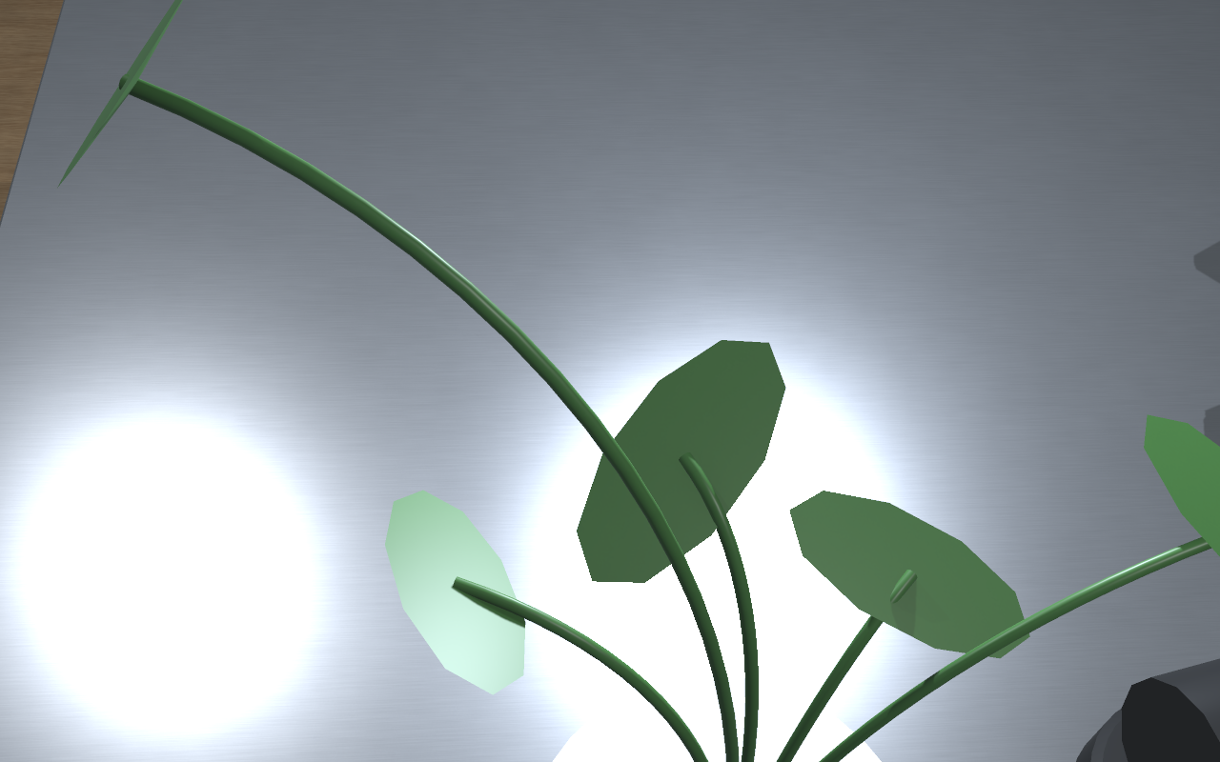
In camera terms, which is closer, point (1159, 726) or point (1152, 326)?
point (1159, 726)

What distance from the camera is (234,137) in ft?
0.907

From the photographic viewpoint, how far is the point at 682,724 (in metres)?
0.391

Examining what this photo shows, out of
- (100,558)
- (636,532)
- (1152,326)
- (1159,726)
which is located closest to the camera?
(636,532)

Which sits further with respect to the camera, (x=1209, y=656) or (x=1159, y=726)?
(x=1209, y=656)

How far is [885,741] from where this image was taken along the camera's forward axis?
64.3 centimetres

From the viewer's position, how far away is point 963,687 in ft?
2.174

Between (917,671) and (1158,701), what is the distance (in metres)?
0.139

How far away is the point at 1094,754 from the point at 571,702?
0.246 metres

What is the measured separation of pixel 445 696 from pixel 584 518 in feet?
1.069

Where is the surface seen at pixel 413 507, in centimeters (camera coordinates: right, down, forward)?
(-5.8, 3.8, 39.2)

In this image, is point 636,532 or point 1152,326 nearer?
point 636,532

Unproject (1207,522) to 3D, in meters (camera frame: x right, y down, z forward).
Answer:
(0.172, 0.041, 0.381)

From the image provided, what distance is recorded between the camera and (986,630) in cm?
39.7

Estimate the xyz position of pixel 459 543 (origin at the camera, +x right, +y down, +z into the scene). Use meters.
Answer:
(-0.044, 0.048, 0.386)

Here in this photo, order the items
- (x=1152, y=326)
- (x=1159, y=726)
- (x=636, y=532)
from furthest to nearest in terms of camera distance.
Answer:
(x=1152, y=326) → (x=1159, y=726) → (x=636, y=532)

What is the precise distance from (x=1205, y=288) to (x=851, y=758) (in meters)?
0.490

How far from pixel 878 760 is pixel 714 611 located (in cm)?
18.8

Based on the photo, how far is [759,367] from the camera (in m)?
0.370

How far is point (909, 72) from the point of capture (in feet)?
3.116

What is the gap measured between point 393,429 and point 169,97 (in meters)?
0.465

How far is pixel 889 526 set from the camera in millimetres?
399

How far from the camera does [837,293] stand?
817 mm
